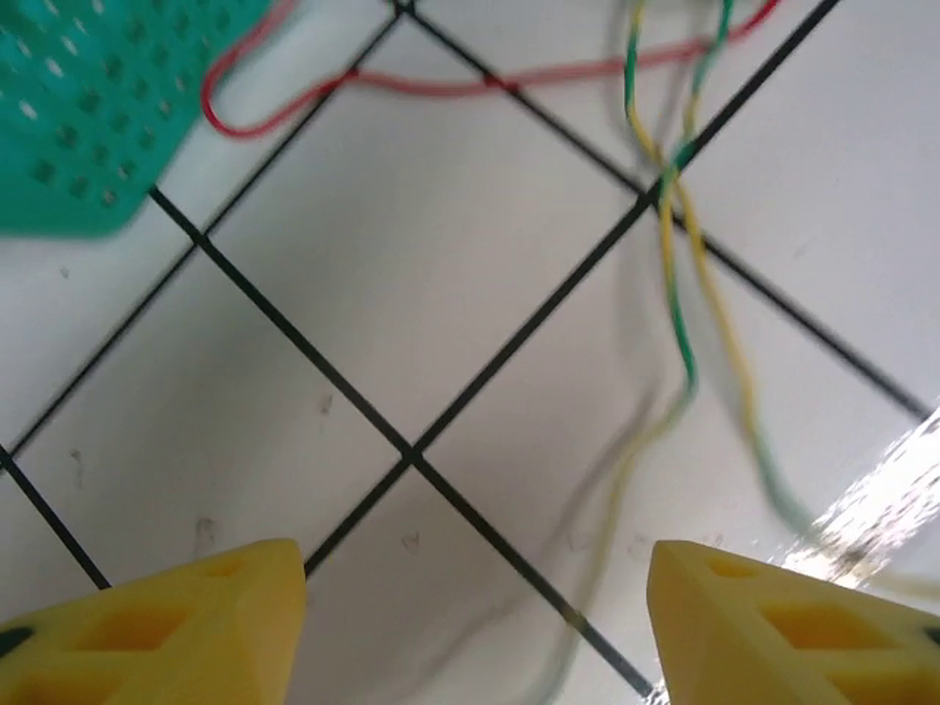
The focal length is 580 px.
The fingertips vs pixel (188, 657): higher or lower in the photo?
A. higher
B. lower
A
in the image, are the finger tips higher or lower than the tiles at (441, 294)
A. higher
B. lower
B
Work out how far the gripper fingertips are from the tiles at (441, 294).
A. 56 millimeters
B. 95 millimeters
B
